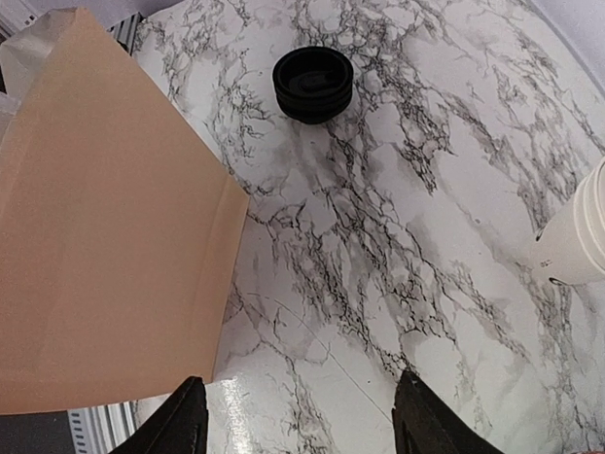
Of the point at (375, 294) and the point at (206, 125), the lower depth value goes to the point at (375, 294).
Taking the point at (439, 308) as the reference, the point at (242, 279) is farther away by 2 in.
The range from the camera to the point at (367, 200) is 13 in.
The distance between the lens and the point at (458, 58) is 15 in.
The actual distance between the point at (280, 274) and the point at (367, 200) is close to 5 in.
